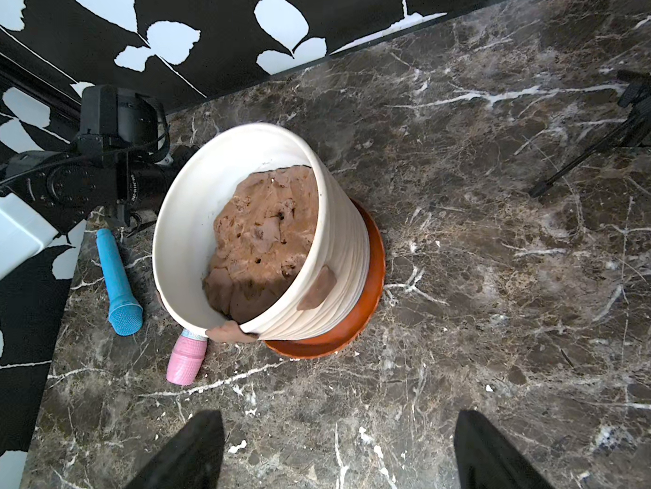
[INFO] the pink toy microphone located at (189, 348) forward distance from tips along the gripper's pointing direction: 27.3 cm.
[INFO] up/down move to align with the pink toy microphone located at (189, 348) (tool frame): 23.7 cm down.
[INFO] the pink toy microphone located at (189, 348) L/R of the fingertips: Left.
